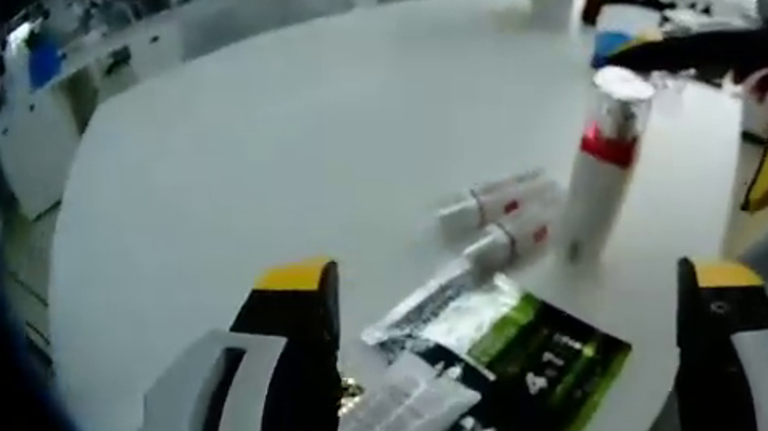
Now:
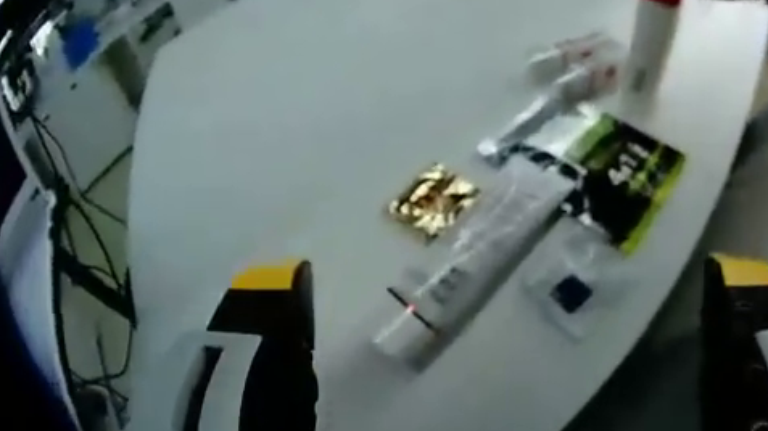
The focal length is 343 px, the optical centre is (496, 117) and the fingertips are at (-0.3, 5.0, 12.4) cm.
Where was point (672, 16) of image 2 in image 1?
[623, 173]
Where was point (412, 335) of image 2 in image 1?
out of view
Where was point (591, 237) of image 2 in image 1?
out of view
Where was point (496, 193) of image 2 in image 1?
[374, 403]
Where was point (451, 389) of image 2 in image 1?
out of view
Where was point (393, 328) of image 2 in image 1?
out of view
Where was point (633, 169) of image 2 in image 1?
[558, 371]
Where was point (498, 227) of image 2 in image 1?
out of view
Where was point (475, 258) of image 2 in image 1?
out of view
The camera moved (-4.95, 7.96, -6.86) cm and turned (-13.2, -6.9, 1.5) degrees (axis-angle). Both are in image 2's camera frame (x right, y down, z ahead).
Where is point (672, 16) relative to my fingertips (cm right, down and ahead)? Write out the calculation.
In image 1: (623, 173)
Lens distortion: too large to triangulate
Estimated depth ~ 26.8 cm
Right of the camera ~ 15.7 cm
Down from the camera ~ -9.0 cm
Offset = (right, down, depth) - fingertips = (15.7, -9.0, 26.8) - (-0.3, 5.0, 12.4) = (16.0, -14.0, 14.4) cm
Would the fingertips close on that exact spot? no
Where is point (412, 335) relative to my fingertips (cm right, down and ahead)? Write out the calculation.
In image 1: out of view, so can't triangulate
Estimated depth ~ 17.2 cm
Right of the camera ~ -5.0 cm
Down from the camera ~ 13.1 cm
Offset = (right, down, depth) - fingertips = (-5.0, 13.1, 17.2) - (-0.3, 5.0, 12.4) = (-4.7, 8.1, 4.8) cm
Would the fingertips close on that exact spot? no
